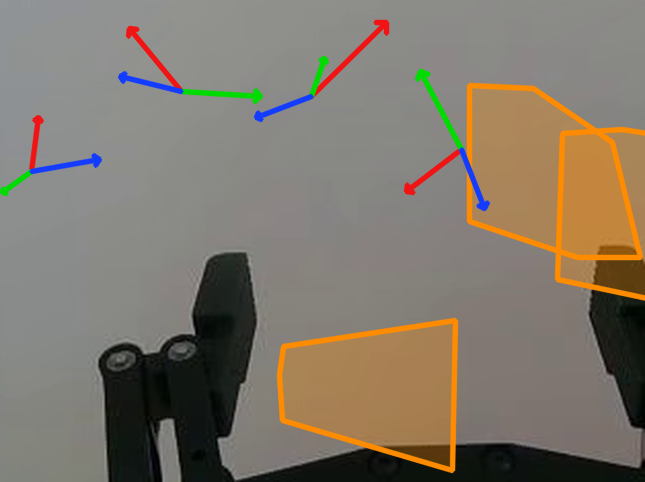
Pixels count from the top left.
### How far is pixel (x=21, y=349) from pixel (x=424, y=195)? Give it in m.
approx 0.192 m

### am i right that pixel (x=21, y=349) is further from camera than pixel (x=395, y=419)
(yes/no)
No.

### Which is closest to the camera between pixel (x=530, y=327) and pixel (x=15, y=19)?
Pixel (x=15, y=19) is nearer.

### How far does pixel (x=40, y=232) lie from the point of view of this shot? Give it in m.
It's roughly 0.353 m from the lens.

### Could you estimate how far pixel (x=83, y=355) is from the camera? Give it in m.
Its depth is about 0.362 m.

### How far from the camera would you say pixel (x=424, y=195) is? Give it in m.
I'd estimate 0.396 m.

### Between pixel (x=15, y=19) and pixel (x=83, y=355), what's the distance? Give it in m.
It comes to 0.143 m.

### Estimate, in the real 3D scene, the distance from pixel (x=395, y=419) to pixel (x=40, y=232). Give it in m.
Straight line: 0.192 m.

